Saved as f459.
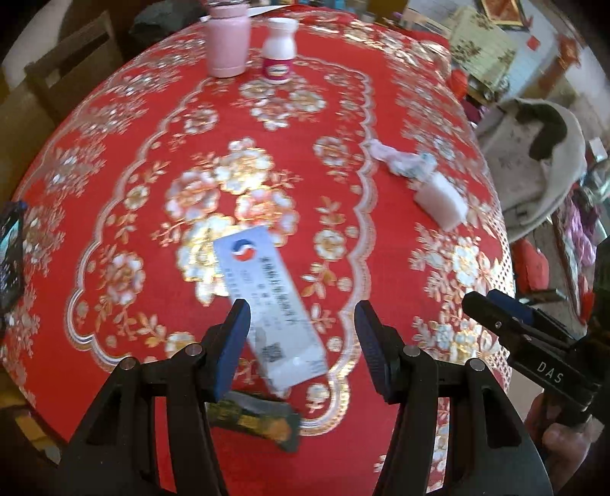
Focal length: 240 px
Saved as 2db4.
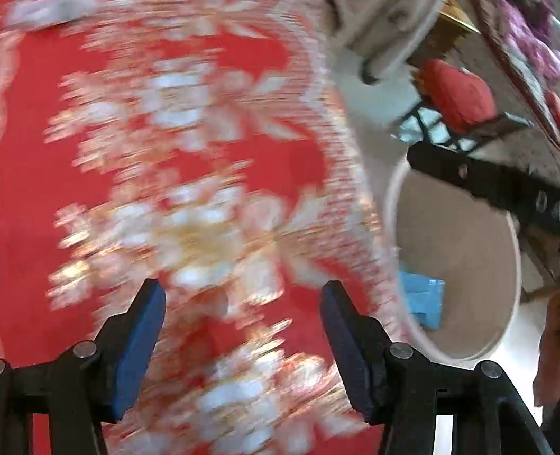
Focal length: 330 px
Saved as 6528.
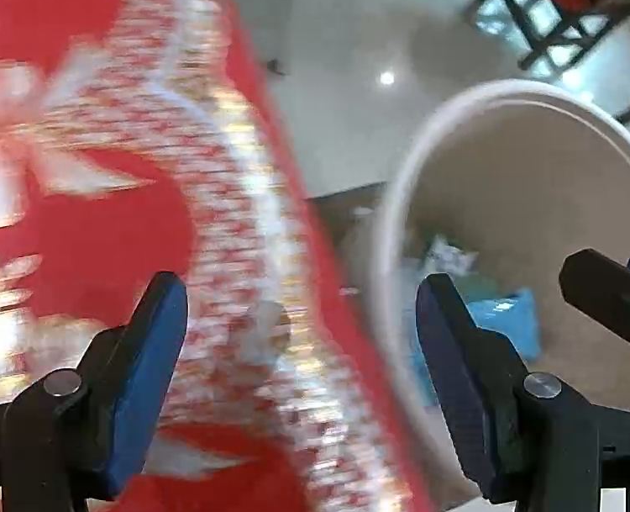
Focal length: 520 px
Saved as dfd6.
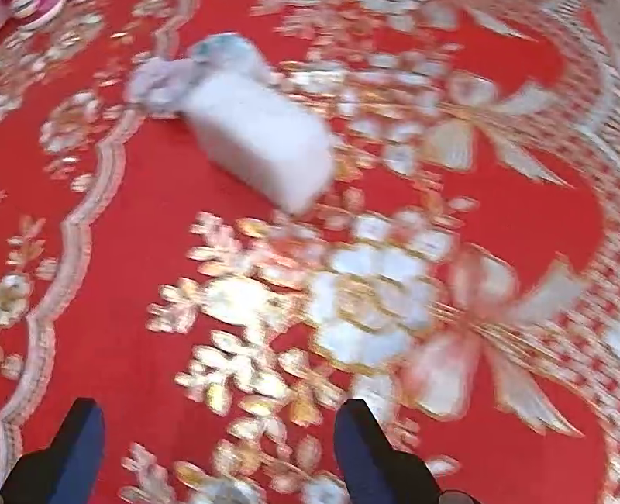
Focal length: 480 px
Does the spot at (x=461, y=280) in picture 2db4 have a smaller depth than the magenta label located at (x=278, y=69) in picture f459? No
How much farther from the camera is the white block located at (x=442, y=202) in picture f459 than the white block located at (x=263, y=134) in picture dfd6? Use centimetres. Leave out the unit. 4.4
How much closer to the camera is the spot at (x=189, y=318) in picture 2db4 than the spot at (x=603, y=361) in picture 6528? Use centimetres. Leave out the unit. 20.7
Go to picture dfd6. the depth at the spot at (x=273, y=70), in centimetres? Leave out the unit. 24.5
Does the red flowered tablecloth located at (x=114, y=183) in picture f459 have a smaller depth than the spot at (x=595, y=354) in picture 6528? Yes
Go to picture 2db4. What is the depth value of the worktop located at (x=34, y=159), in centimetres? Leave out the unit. 15.4
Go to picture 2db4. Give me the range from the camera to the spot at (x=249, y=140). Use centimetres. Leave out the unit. 20.9
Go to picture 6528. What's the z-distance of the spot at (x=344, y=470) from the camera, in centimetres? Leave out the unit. 17.2
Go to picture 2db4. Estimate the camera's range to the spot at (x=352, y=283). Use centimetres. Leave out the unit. 20.6
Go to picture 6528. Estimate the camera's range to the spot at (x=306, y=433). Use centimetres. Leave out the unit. 17.1
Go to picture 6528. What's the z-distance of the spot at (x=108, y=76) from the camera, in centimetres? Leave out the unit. 17.8
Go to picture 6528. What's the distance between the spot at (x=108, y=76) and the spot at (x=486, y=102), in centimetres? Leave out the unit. 21.6
